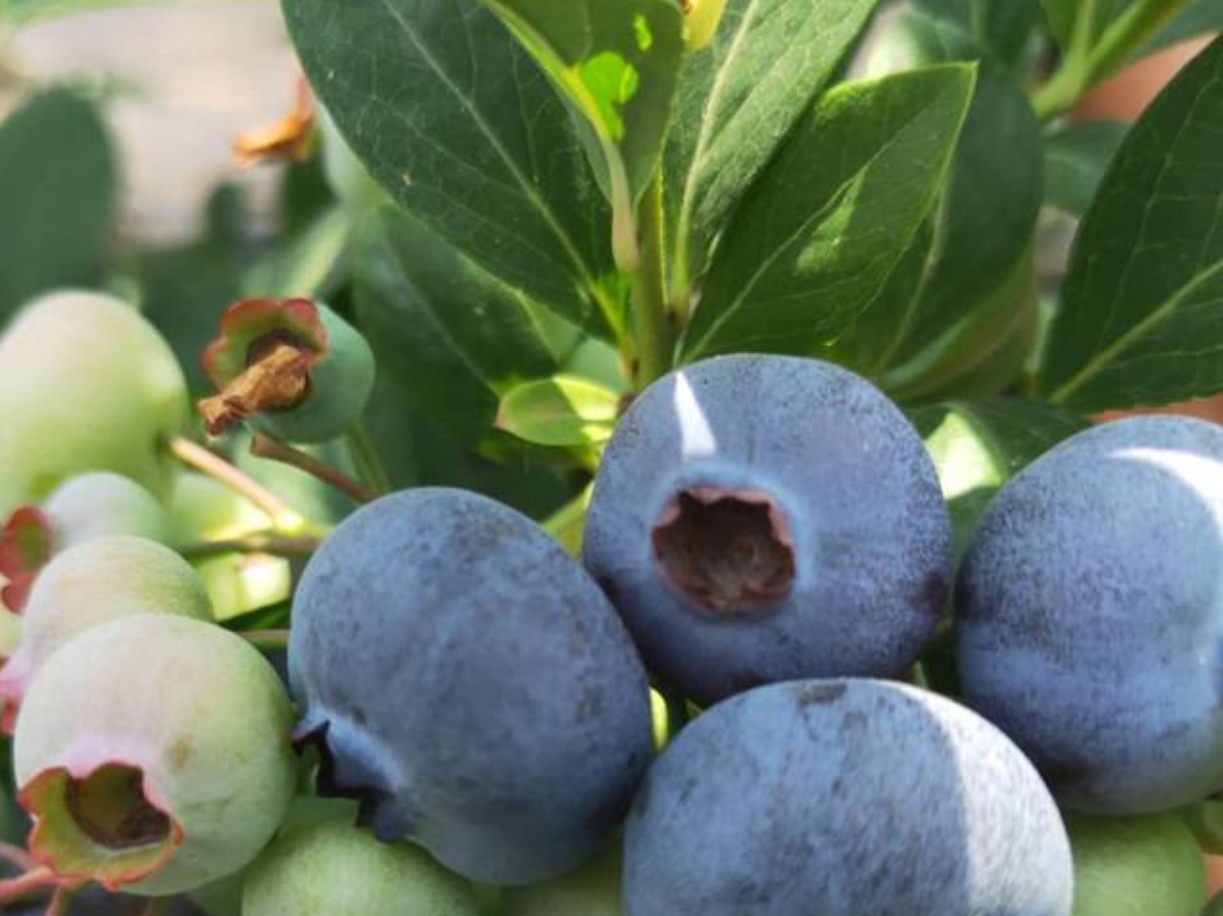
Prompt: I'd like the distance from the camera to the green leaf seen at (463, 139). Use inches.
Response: 5 inches.

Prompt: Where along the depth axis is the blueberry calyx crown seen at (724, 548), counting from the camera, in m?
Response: 0.10 meters.

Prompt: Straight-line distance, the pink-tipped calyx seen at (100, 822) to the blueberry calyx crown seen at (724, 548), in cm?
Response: 3 centimeters.

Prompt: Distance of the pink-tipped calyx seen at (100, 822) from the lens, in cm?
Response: 11 centimeters.

